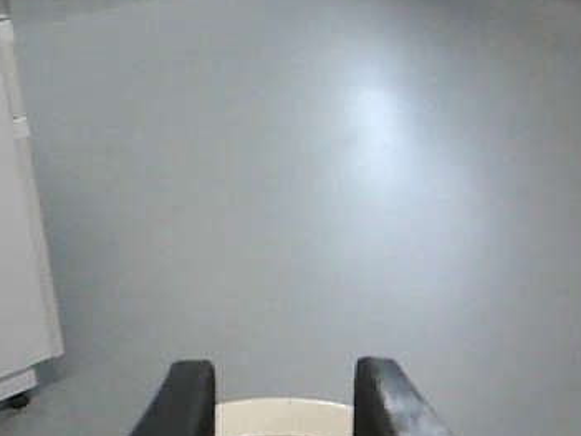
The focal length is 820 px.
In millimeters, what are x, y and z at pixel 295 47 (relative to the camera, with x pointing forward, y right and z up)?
(3107, 20, 649)

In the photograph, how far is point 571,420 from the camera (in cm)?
146.8

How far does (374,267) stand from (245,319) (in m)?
0.343

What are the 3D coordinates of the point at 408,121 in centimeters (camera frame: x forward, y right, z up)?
(254.3, 36.5, 29.8)

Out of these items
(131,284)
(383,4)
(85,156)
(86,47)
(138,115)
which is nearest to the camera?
(131,284)

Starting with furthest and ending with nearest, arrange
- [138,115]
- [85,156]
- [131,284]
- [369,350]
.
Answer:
1. [138,115]
2. [85,156]
3. [131,284]
4. [369,350]

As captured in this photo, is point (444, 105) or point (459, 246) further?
point (444, 105)

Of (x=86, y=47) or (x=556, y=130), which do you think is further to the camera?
(x=86, y=47)

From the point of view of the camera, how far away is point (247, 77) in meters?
2.868

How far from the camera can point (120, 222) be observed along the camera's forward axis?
6.693ft

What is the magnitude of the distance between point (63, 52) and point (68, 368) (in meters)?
1.820

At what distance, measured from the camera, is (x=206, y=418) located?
0.333ft

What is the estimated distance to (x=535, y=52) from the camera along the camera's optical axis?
304.0 centimetres

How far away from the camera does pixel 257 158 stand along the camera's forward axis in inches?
91.80

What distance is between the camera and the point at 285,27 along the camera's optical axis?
130.33 inches

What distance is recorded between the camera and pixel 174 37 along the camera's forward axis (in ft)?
10.581

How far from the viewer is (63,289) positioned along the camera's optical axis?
1799 millimetres

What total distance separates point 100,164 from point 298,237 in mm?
679

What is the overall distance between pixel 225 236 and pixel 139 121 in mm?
741

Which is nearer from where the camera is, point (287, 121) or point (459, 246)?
point (459, 246)

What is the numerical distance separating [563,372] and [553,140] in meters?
1.033

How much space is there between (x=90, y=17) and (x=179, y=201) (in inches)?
64.27

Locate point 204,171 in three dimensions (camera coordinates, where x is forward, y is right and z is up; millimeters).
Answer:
(2266, -239, 129)
